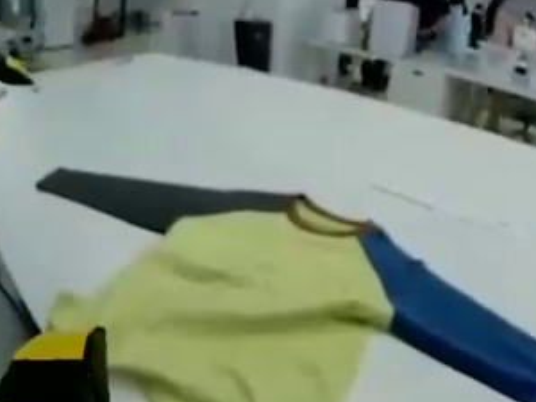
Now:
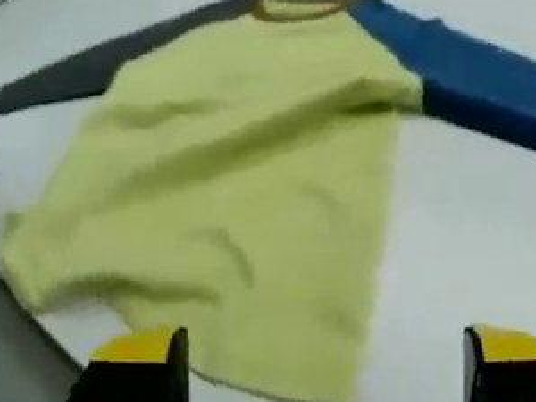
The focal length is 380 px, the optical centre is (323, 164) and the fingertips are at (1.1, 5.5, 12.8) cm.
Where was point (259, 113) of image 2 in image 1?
[280, 306]
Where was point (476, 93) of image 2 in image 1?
[432, 328]
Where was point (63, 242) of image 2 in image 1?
[116, 340]
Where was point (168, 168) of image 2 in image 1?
[207, 321]
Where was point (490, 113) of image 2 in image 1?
[435, 343]
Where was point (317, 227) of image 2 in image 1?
[303, 388]
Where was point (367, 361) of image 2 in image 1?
out of view
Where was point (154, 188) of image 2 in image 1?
[195, 329]
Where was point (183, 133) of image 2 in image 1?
[221, 298]
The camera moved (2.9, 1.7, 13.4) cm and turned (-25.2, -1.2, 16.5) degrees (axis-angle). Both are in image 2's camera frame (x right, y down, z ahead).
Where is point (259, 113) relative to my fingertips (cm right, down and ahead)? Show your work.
Same point in image 1: (280, 306)
Lens distortion: small
Without the rotation = (280, 306) rotated by (25.2, 1.2, -16.5) degrees = (307, 140)
Parallax in x = 307 − 259 = 48 px
Pixels from centre = 307 − 323 = -16 px
Depth = (focal length × move right − pixels from centre × move ahead) ÷ parallax = (380 × 2.9 − (-16) × 13.4) ÷ 48 = (1102 − (-214.4)) ÷ 48 = 1316.4 ÷ 48 = 27.4 cm
Right of the camera ≈ -4.7 cm
Down from the camera ≈ -3.8 cm
Offset = (right, down, depth) − fingertips = (-4.7, -3.8, 27.4) − (1.1, 5.5, 12.8) = (-5.8, -9.3, 14.6) cm
Between the fingers? no
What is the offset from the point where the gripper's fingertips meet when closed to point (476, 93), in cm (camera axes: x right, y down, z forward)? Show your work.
Same point in image 1: (432, 328)
Lens distortion: too large to triangulate
Depth by eye ≈ 25.9 cm
Right of the camera ≈ 11.2 cm
Down from the camera ≈ -5.2 cm
Offset = (right, down, depth) − fingertips = (11.2, -5.2, 25.9) − (1.1, 5.5, 12.8) = (10.1, -10.7, 13.1) cm
Between the fingers? no
